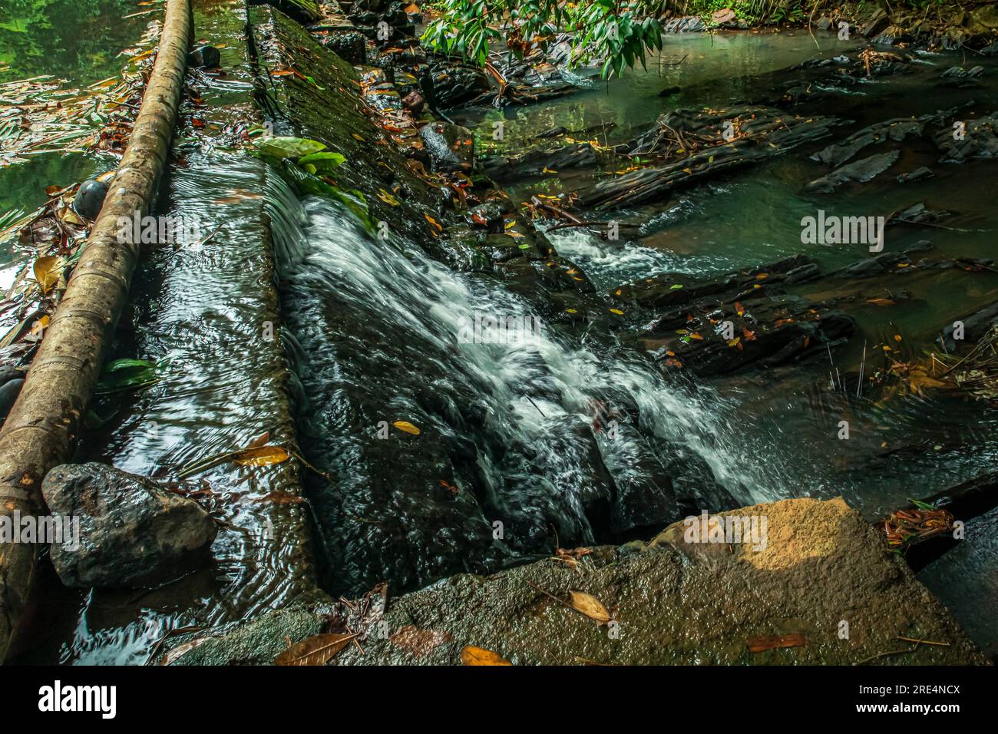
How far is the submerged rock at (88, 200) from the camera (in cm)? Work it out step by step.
Edge pixels: (95, 179), (82, 217)
Physical size ≈ 26.2 cm
Size in the image = √((95 - 82)² + (217 - 179)²) = 40 px
Focal length ≈ 630 px
Depth = focal length × physical size / size in the image = 630 × 26.2 / 40 = 412.6 cm
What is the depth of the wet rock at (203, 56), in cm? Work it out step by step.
Edge pixels: (187, 56), (220, 56)
Physical size ≈ 36.7 cm
Size in the image = 220 - 187 = 33 px
Depth = focal length × physical size / size in the image = 630 × 36.7 / 33 = 700.6 cm
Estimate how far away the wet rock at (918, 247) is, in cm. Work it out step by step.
Edge pixels: (903, 250), (934, 247)
Physical size ≈ 33.5 cm
Size in the image = √((934 - 903)² + (250 - 247)²) = 31 px
Depth = focal length × physical size / size in the image = 630 × 33.5 / 31 = 680.8 cm
